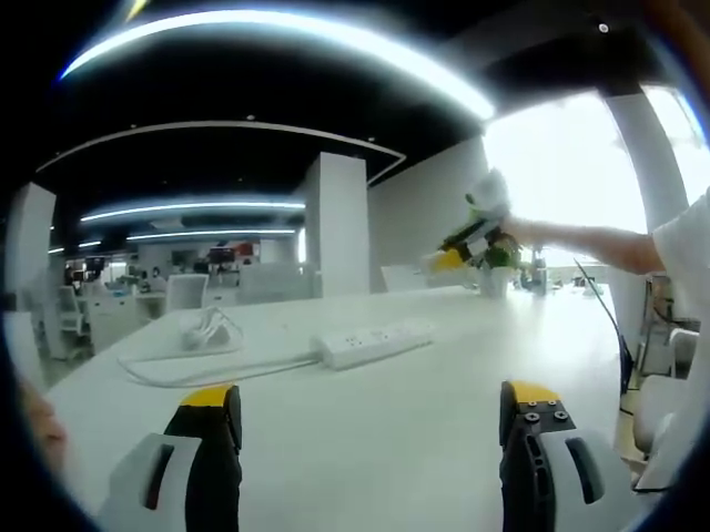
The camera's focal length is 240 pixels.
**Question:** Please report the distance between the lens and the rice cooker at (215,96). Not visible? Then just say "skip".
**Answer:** skip

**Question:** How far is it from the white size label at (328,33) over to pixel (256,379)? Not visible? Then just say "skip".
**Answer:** skip

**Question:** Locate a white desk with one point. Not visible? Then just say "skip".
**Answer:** (366,432)

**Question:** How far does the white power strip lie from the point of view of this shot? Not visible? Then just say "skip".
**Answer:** 329 mm.

